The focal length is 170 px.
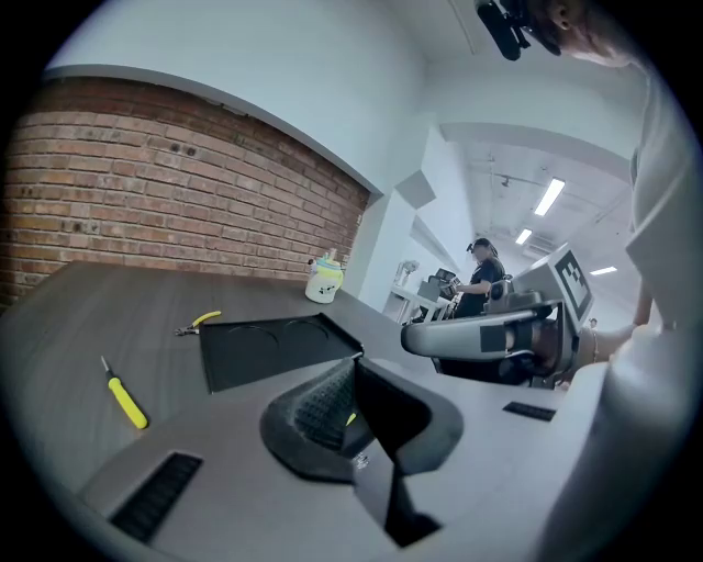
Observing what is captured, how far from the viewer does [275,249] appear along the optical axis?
0.803 m

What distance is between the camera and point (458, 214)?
246.2cm

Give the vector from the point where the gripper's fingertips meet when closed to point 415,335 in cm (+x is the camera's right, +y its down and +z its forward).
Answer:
(3.9, -1.2, 0.5)

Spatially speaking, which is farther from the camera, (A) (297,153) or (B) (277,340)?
(A) (297,153)

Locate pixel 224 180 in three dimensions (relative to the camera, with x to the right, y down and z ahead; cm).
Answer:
(-52.7, -41.0, 52.5)

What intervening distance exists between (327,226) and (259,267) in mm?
462

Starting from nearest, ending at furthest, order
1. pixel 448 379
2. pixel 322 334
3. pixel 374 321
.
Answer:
pixel 448 379
pixel 322 334
pixel 374 321

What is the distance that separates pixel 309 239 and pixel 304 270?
0.611ft

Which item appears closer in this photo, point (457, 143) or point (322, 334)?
point (322, 334)

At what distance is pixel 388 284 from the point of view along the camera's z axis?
4.467 ft

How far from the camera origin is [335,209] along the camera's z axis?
3.199 feet

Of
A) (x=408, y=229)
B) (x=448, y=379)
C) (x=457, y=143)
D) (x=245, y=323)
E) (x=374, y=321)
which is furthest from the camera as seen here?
(x=457, y=143)

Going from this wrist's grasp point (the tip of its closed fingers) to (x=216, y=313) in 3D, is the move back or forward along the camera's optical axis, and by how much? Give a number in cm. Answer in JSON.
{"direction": "forward", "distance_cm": 21.5}

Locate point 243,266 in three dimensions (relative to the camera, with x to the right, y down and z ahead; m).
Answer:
(-0.521, -0.063, 0.711)

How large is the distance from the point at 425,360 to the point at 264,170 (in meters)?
0.979

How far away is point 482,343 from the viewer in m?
0.094

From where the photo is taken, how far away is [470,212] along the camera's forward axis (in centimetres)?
320.0

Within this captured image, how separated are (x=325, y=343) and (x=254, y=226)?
0.679m

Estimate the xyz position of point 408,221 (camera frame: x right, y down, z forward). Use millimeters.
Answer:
(449, -467, 1252)

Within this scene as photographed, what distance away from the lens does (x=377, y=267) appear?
1.166 m

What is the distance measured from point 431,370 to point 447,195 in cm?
226.7

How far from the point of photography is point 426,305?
146.0 centimetres

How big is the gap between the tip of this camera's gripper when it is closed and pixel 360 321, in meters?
0.487

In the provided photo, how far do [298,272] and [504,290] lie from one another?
3.090ft

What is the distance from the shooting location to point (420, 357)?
0.455m

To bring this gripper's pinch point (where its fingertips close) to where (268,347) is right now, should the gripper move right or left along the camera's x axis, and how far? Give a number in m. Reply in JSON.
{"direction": "left", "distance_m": 0.132}

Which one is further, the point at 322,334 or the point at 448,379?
the point at 322,334
